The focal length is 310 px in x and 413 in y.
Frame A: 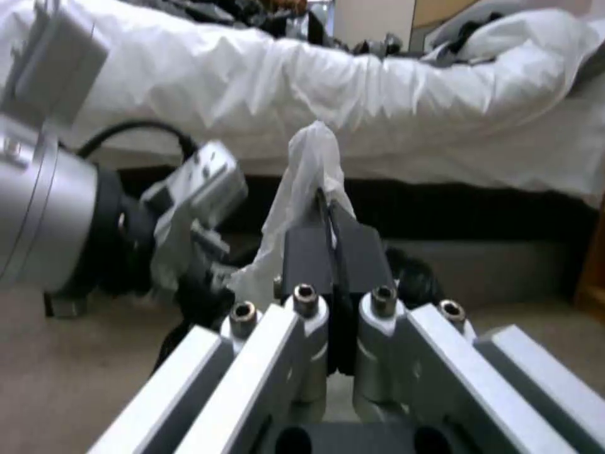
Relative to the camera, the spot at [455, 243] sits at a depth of 872 mm.
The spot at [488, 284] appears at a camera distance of 951 mm.
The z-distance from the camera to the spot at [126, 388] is 616 mm.
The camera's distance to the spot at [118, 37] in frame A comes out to 591 mm.
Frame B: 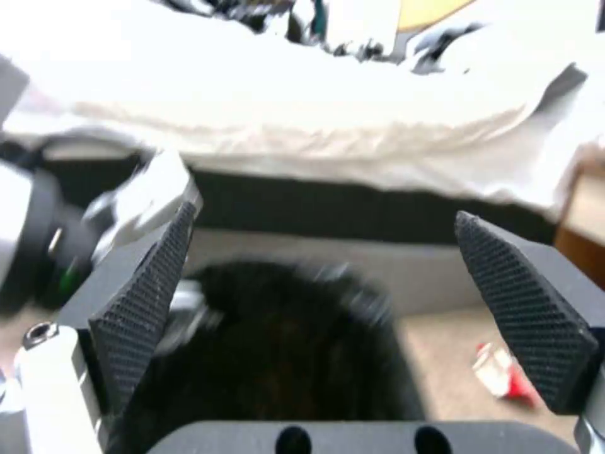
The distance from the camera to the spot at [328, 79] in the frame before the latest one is 677 mm.
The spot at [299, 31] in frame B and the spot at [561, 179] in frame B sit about 877 mm from each other.
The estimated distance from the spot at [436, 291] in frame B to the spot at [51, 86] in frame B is 1026 mm.
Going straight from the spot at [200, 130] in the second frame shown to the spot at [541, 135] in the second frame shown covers 972 mm.
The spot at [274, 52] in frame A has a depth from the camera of 654 mm.
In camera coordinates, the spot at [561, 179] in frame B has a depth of 954 mm.
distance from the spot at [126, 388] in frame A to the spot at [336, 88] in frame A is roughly 642 mm
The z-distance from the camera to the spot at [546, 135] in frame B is 924 mm.
